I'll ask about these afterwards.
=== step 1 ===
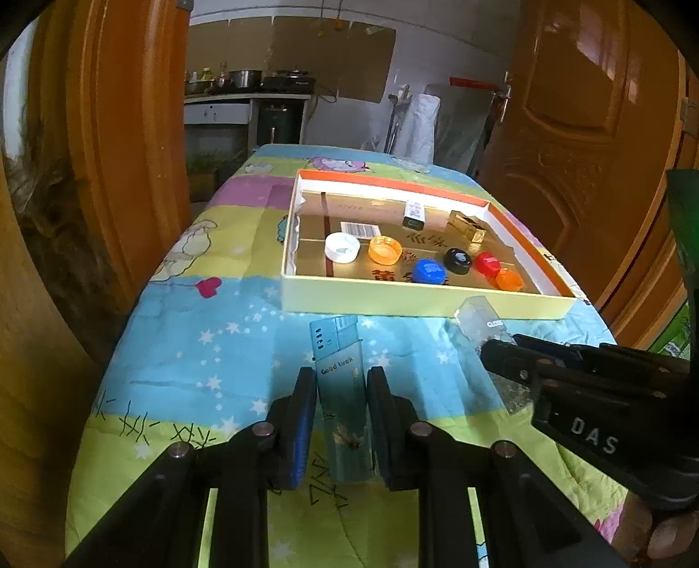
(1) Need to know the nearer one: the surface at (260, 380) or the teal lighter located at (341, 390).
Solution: The teal lighter located at (341, 390).
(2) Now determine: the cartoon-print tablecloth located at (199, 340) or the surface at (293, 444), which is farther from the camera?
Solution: The cartoon-print tablecloth located at (199, 340).
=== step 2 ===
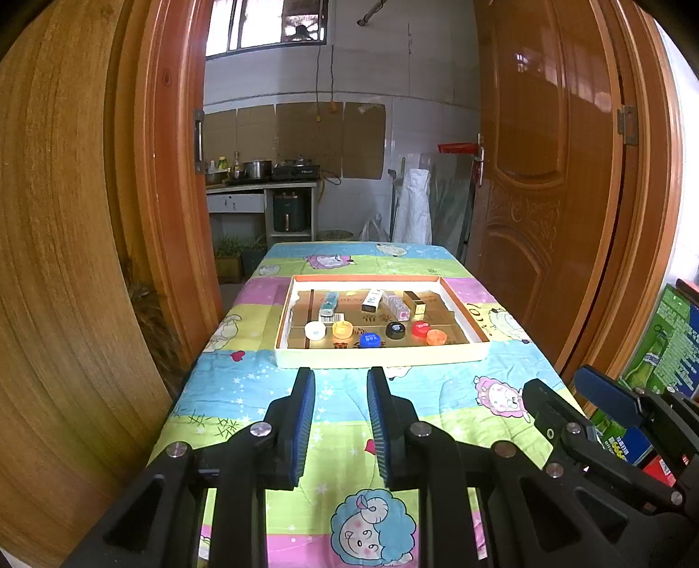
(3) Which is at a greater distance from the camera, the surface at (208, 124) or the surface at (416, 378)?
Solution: The surface at (208, 124).
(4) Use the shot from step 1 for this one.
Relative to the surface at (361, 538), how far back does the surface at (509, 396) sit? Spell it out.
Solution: Forty-one millimetres.
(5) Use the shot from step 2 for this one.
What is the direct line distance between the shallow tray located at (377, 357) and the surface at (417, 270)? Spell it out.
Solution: Three hundred seventy-three millimetres.
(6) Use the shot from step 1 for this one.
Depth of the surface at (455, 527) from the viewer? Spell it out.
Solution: Thirty-nine millimetres.
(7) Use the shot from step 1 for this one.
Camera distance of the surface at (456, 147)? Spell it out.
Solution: One thousand four hundred seventy-four millimetres.
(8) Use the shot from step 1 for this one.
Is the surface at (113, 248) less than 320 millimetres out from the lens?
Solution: Yes.
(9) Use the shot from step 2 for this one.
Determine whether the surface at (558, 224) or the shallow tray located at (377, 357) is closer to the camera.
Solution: The shallow tray located at (377, 357).
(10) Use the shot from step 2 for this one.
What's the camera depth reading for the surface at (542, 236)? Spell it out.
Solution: Seven hundred seven millimetres.
